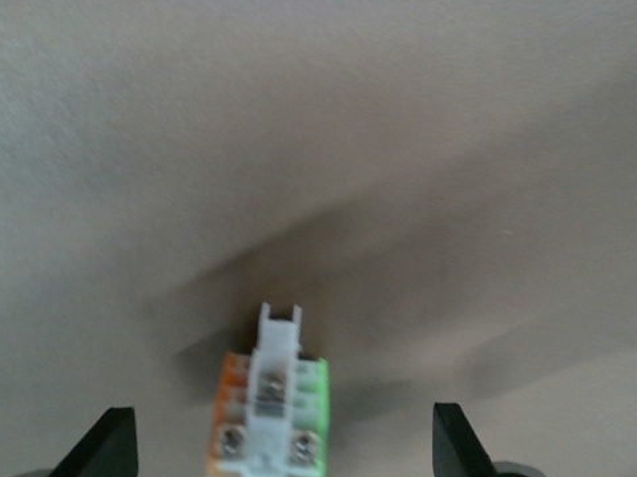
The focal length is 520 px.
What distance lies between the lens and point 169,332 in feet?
0.516

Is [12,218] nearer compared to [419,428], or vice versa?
[12,218]

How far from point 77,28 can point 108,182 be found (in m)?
0.039

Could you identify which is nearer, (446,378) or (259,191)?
(259,191)

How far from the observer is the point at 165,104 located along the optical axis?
128 mm

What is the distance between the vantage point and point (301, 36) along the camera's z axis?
121 mm

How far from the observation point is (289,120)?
0.425 feet

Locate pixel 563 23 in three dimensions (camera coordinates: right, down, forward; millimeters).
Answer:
(58, -51, 119)

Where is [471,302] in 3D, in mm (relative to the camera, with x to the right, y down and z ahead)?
(45, 19, 152)

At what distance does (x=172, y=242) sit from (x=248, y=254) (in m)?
0.021

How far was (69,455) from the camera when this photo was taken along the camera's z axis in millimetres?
124

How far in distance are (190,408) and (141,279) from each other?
49mm

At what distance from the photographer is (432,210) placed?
0.458 ft

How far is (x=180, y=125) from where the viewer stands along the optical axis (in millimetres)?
130

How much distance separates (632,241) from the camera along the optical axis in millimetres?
143

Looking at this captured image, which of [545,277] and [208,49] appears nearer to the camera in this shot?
[208,49]

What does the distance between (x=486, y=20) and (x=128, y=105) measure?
0.089m

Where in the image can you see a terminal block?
(267, 431)
